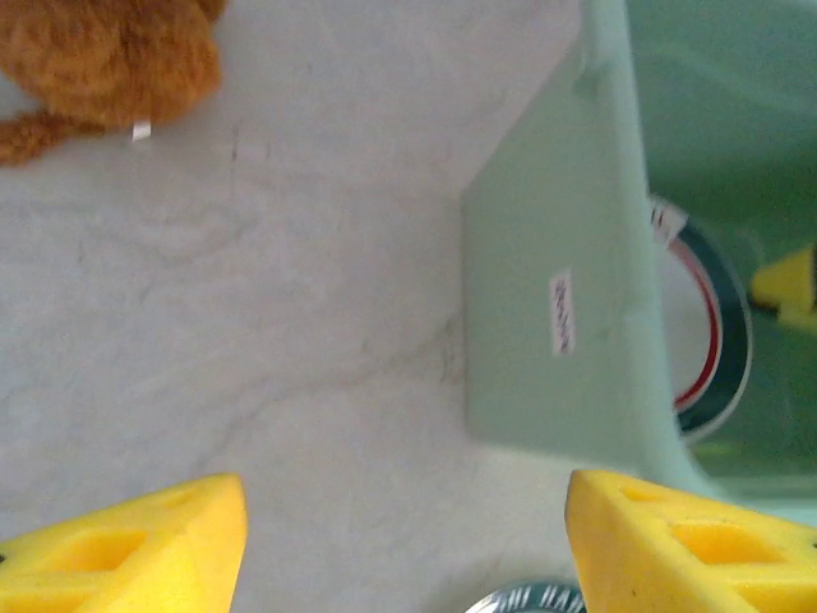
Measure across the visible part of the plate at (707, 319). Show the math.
Actual size: about 14.7 cm
Opposite edges: (696, 228), (718, 426)
Size in the image = sqrt((718 - 696)^2 + (426 - 228)^2) = 199 px
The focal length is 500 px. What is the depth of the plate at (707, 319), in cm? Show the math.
Distance = focal length * actual size / size in the image = 500 * 14.7 / 199 = 36.9 cm
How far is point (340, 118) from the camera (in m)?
0.369
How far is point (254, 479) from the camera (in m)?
0.295
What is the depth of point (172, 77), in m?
0.265
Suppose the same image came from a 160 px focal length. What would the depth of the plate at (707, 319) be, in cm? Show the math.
Distance = focal length * actual size / size in the image = 160 * 14.7 / 199 = 11.8 cm
